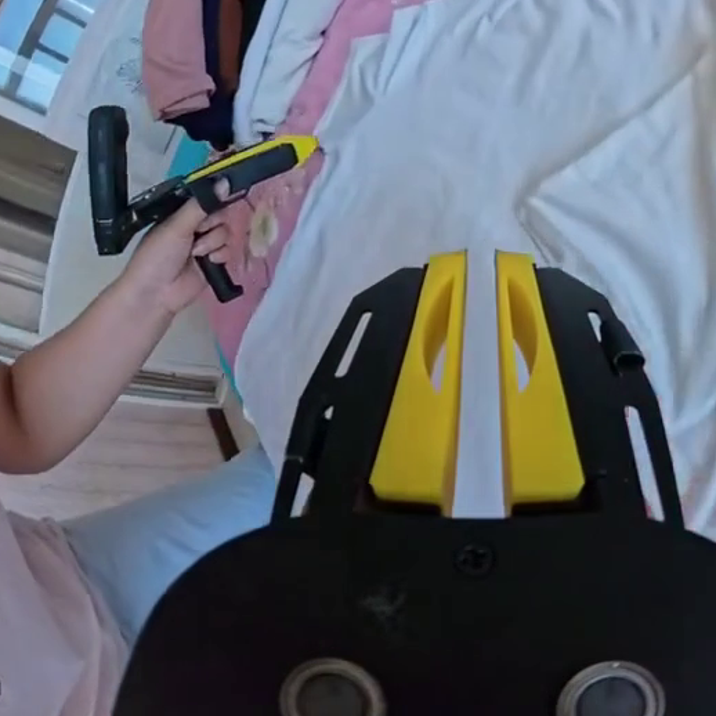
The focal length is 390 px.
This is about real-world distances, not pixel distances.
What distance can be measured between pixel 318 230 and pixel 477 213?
0.207 m

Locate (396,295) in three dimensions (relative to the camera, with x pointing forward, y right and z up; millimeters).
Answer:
(99, 10, 16)

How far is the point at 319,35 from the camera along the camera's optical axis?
515mm

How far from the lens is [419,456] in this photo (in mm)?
71

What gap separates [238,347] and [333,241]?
0.266m

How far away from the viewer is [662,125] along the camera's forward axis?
0.497ft

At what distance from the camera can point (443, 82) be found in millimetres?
309

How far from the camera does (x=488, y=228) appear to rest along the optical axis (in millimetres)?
257

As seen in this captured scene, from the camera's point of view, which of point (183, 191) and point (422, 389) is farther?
point (183, 191)

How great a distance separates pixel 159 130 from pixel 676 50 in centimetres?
148.7

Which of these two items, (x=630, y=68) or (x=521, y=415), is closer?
(x=521, y=415)

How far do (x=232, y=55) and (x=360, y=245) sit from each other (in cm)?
43.3

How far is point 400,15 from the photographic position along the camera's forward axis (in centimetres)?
34.3

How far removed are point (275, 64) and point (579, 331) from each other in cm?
66.3

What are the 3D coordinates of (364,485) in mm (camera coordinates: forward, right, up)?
(69, 0, -22)

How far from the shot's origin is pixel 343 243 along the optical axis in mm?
385

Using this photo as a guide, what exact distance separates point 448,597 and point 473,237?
10.23 inches

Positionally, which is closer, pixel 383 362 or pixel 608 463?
pixel 608 463

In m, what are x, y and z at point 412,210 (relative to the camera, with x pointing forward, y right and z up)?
(0.320, 0.044, 0.127)

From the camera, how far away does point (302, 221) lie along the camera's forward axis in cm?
43.7

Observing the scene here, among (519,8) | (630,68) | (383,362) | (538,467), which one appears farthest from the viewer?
(519,8)

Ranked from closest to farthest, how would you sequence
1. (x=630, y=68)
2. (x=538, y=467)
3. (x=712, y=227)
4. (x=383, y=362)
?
1. (x=538, y=467)
2. (x=383, y=362)
3. (x=712, y=227)
4. (x=630, y=68)

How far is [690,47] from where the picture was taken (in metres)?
0.126
